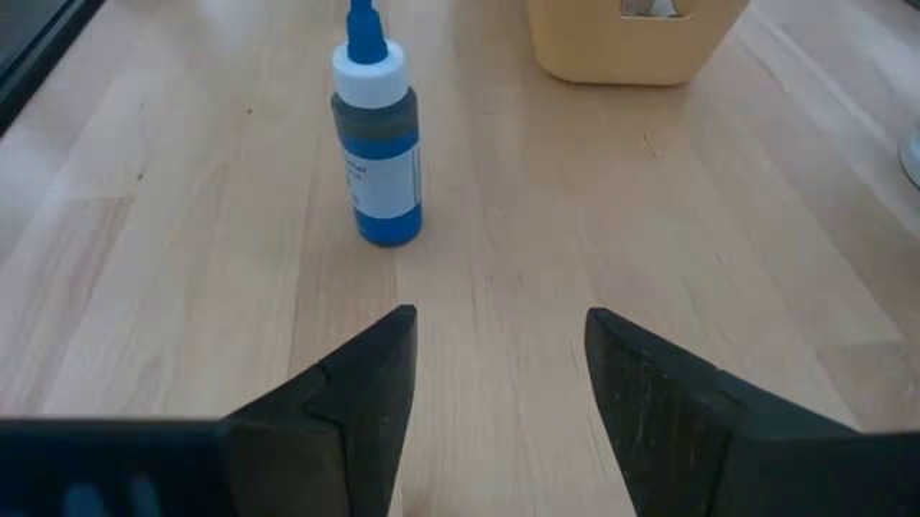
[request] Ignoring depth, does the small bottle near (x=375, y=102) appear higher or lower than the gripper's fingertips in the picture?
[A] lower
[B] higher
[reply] B
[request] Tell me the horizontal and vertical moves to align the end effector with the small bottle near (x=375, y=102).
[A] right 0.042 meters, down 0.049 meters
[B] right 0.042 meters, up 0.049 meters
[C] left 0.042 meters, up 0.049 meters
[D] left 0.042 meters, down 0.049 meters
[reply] C
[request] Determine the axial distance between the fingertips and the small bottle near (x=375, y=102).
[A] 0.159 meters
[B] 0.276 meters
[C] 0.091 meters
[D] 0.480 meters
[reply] C
